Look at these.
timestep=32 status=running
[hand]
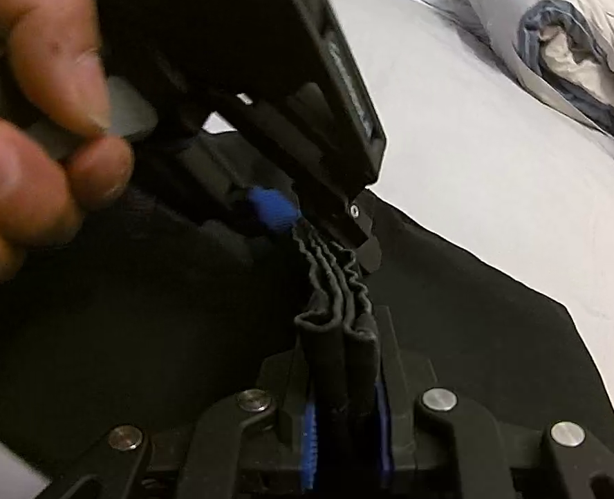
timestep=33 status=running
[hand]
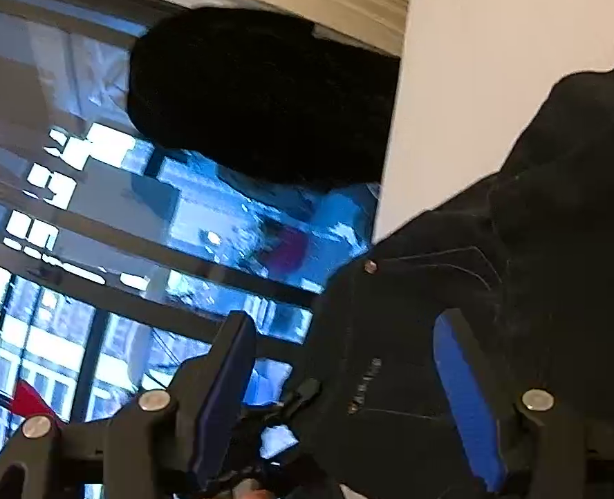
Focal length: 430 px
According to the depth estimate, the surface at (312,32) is 1227 mm from the camera.
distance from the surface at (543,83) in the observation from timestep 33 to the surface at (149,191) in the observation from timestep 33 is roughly 2054 mm
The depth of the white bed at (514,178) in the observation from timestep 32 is 481 mm.
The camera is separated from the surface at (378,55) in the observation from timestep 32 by 590 mm.
